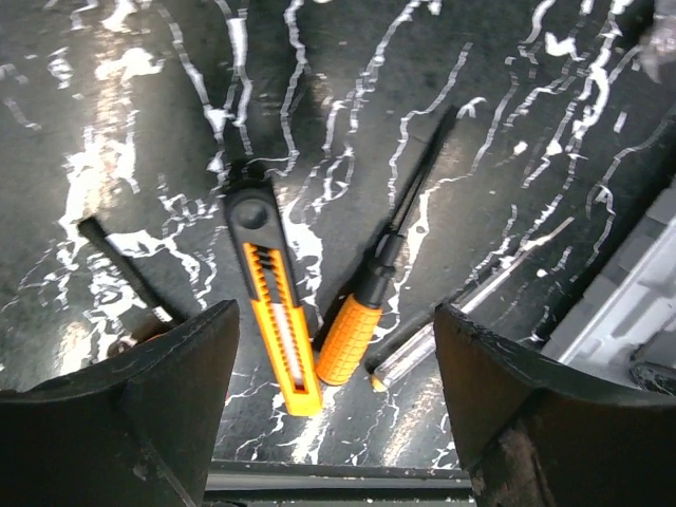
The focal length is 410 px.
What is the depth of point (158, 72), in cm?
15.7
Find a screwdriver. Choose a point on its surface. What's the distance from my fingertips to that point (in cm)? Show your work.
Where the fingertips would meet: pixel (334, 310), depth ≈ 14.9 cm
Screwdriver: pixel (353, 327), depth ≈ 22.2 cm
Ahead = object depth - fingertip depth = 22.2 - 14.9 = 7.3 cm
Right of the fingertips ≈ 0.9 cm
Down from the fingertips ≈ 1.9 cm
Total distance = sqrt(ahead^2 + right^2 + down^2) = sqrt(7.3^2 + 0.9^2 + 1.9^2) = 7.6 cm
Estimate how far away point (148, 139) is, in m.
0.168
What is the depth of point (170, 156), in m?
0.174
